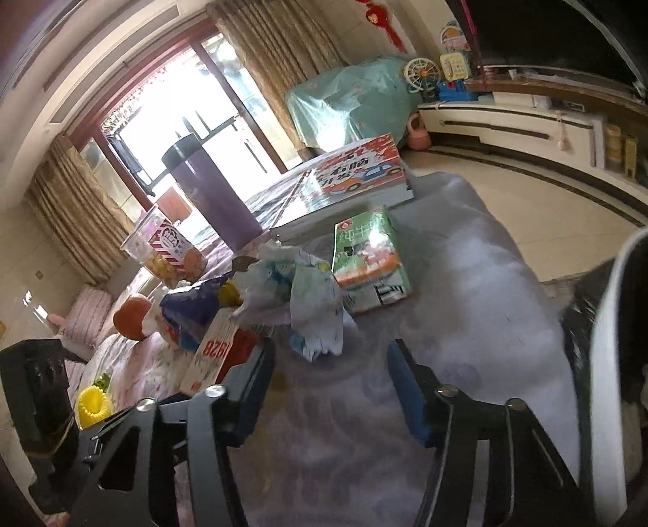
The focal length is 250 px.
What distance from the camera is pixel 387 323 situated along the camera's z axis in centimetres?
14.5

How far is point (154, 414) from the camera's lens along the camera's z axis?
0.061 m

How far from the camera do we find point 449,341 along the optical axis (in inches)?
4.53

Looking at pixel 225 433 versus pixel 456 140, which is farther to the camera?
pixel 456 140

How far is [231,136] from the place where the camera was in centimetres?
266.0

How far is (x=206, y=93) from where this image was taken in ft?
6.874

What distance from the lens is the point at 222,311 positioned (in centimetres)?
19.6

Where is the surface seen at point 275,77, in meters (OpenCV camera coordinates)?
(-0.450, -1.677, 1.550)

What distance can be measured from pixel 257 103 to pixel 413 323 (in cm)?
240.7

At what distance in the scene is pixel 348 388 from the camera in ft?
0.421

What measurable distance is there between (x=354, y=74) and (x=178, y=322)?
1.863 m

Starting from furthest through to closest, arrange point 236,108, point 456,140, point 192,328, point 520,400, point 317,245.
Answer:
1. point 236,108
2. point 456,140
3. point 317,245
4. point 192,328
5. point 520,400

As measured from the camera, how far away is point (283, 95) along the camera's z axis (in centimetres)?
165.5

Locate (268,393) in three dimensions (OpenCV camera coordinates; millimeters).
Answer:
(-41, 77, 152)

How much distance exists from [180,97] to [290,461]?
11.097ft

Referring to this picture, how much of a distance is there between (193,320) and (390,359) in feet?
0.529

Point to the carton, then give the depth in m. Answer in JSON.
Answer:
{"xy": [369, 260], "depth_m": 0.153}
